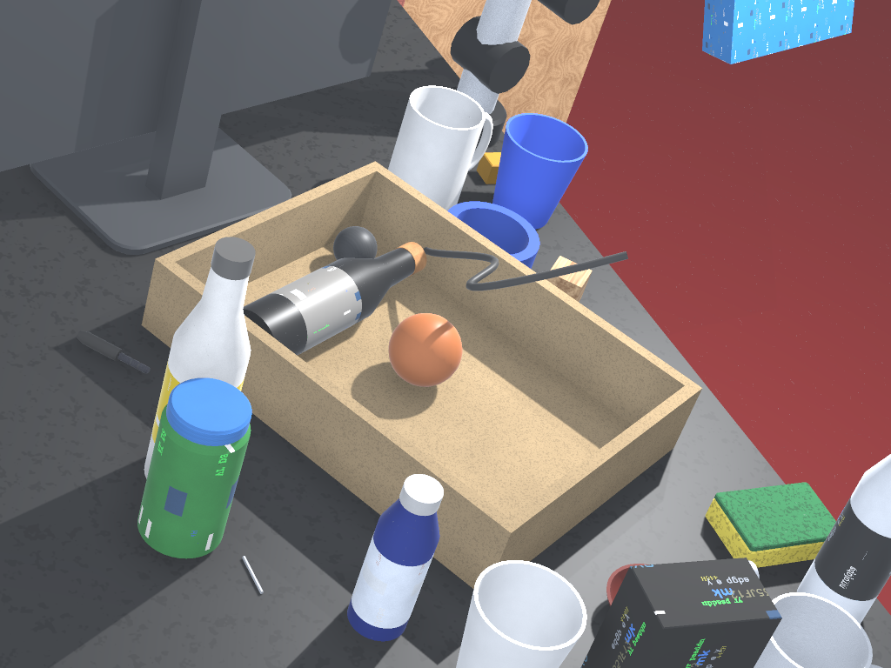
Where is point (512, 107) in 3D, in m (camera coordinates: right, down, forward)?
(0.129, -0.434, 3.277)

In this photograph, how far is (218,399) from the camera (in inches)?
49.80

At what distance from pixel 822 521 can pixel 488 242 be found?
0.405 meters

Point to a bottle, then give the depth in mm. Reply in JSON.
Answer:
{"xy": [397, 561], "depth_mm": 1256}

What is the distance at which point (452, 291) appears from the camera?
167.3 cm

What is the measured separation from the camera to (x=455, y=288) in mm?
1669

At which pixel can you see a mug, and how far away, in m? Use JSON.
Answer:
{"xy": [438, 146], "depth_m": 1.714}

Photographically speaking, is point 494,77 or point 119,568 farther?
point 494,77

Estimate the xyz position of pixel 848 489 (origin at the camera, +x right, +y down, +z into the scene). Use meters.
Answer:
(0.654, 0.252, 2.774)

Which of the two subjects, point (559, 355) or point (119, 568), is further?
point (559, 355)

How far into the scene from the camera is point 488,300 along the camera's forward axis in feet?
5.406

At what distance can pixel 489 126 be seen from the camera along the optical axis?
1789 millimetres

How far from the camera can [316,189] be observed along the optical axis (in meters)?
1.624

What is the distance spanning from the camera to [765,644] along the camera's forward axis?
123.8cm

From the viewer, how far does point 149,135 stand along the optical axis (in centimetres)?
173.6

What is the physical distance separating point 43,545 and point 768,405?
71.34 inches

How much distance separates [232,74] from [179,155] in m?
0.097

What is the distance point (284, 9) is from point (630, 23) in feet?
7.674

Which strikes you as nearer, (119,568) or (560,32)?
(119,568)
